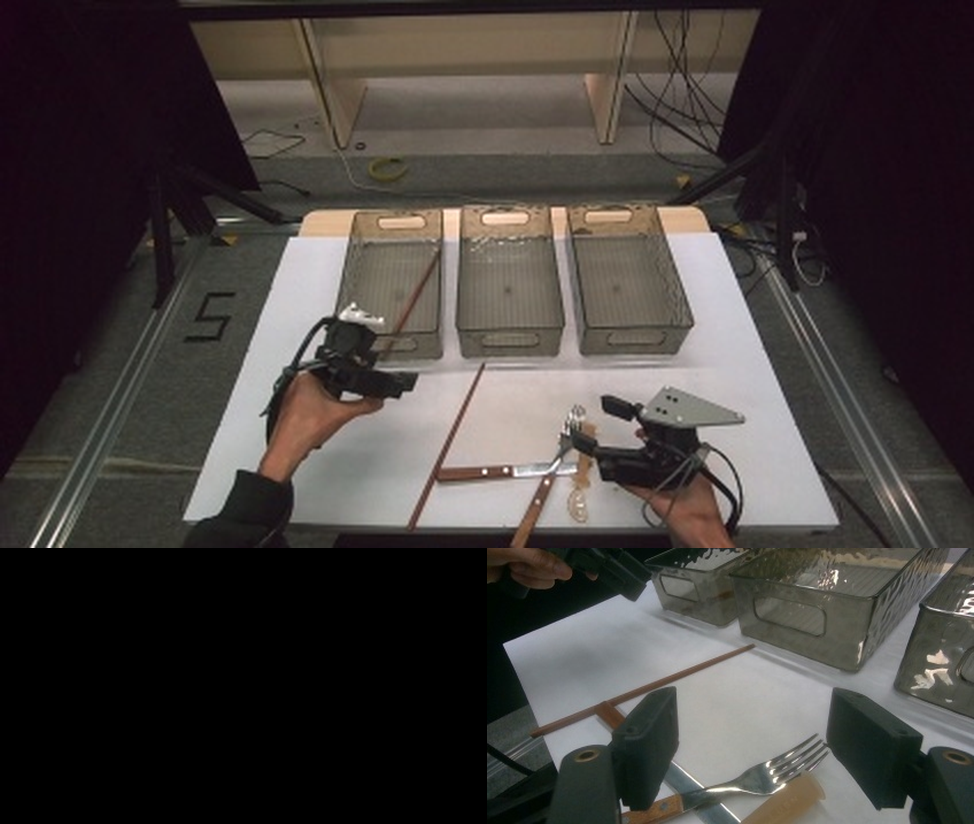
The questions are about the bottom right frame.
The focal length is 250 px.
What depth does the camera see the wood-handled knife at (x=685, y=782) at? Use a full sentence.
The distance between the lens and the wood-handled knife at (x=685, y=782) is 18.7 cm.
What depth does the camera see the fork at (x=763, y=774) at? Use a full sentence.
The distance between the lens and the fork at (x=763, y=774) is 17.9 cm.
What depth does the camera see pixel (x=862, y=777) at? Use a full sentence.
The distance between the lens and pixel (x=862, y=777) is 8.0 cm.
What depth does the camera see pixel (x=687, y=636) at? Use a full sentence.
The distance between the lens and pixel (x=687, y=636) is 34.0 cm.
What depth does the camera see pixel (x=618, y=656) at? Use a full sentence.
The distance between the lens and pixel (x=618, y=656) is 33.4 cm.
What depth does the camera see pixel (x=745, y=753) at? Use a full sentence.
The distance between the lens and pixel (x=745, y=753) is 19.6 cm.
